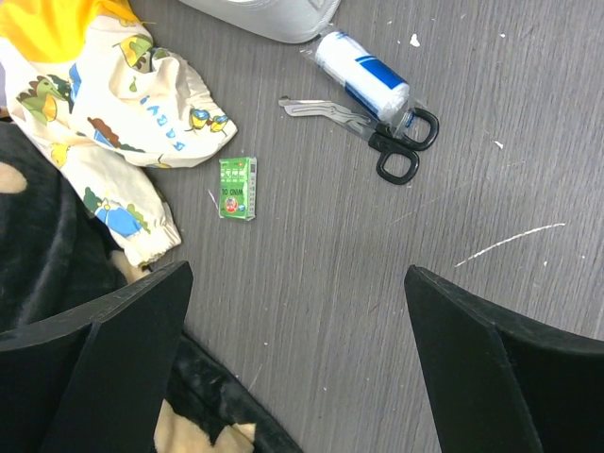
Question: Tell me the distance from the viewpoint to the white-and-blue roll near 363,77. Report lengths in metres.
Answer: ~0.284m

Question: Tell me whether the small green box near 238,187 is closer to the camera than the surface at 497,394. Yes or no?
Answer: no

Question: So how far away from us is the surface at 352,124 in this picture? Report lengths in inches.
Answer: ~12.6in

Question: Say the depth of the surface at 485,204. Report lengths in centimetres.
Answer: ~28.2cm

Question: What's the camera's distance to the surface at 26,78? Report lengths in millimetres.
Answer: ~374mm

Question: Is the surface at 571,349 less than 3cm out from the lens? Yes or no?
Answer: no

